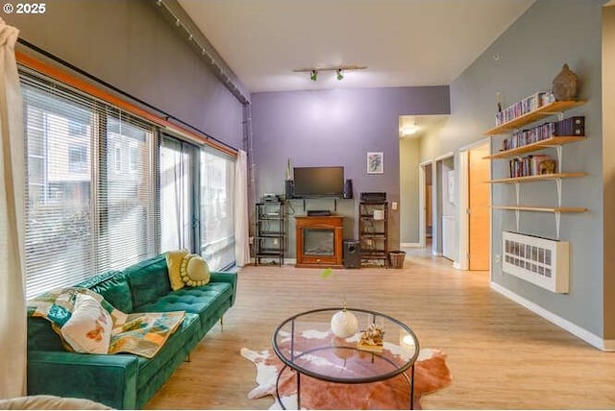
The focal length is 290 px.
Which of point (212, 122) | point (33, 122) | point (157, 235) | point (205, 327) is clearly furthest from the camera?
point (212, 122)

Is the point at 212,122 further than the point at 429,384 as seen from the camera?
Yes

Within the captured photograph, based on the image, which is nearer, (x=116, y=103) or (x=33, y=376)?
(x=33, y=376)

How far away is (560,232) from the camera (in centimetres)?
293

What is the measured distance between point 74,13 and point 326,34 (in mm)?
2748

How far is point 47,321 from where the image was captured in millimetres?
1610

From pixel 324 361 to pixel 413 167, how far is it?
692 centimetres

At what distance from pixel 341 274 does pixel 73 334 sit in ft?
13.2

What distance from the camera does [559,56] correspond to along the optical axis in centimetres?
294

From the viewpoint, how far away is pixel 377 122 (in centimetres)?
582

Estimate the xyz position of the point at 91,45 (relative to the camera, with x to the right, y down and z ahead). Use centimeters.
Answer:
(-163, -121, 222)

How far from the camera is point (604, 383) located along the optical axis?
2002 mm

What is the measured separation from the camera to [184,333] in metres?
1.99

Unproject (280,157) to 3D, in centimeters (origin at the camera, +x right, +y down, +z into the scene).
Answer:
(-56, -99, 600)

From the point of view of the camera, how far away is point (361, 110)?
229 inches

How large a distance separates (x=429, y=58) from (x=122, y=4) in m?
4.10

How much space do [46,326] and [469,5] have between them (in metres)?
4.73

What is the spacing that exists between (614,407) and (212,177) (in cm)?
476

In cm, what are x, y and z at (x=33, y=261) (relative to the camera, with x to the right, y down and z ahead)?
(-172, 35, 184)

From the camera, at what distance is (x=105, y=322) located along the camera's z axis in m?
1.71

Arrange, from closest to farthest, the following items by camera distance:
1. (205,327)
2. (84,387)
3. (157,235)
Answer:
1. (84,387)
2. (205,327)
3. (157,235)

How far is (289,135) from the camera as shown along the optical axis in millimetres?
5965
